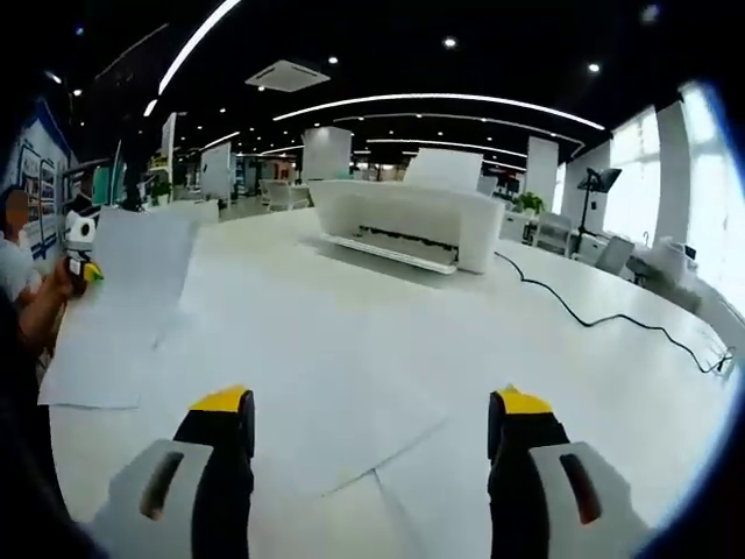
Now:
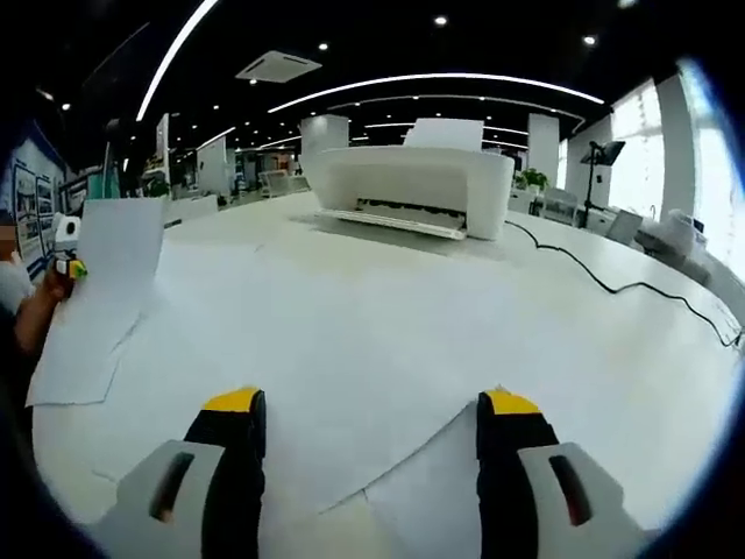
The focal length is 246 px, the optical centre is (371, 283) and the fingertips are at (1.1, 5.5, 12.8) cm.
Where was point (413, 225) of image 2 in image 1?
[409, 259]
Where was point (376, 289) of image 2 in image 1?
[377, 319]
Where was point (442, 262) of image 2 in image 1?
[434, 294]
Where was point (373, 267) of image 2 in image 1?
[373, 298]
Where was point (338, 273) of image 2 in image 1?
[343, 302]
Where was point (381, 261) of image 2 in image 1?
[380, 292]
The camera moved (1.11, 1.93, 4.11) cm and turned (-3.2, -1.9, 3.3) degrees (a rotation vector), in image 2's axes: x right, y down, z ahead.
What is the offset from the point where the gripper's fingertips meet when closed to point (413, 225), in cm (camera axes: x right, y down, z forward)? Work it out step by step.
Same point in image 1: (409, 259)
Lens distortion: too large to triangulate
Depth by eye ≈ 34.8 cm
Right of the camera ≈ 6.2 cm
Down from the camera ≈ -8.5 cm
From the fingertips = (right, down, depth) - fingertips = (6.2, -8.5, 34.8) - (1.1, 5.5, 12.8) = (5.1, -14.0, 22.0) cm
Between the fingers? no
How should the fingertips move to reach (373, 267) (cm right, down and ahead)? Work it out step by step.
Same point in image 1: (373, 298)
Lens distortion: small
With the camera's turn undone = (373, 298) rotated by (3.2, 1.9, -3.3) degrees = (382, 284)
Shift in y = 284 - 267 = 17 px
Pixels from centre = 284 - 283 = 1 px
Depth = (focal length × move down - pixels from centre × move ahead) / shift = (246 × 1.93 - 1 × 4.11) / 17 = (474.78 - 4.11) / 17 = 470.67 / 17 = 27.7 cm
Right of the camera = (x - centre x) × depth / focal length = (373 - 371) × 27.7 / 246 = 0.2 cm
Down from the camera = (y - centre y) × depth / focal length = (267 - 283) × 27.7 / 246 = -1.8 cm
From the fingertips = (right, down, depth) - fingertips = (0.2, -1.8, 27.7) - (1.1, 5.5, 12.8) = (-0.9, -7.3, 14.9) cm
Between the fingers? no
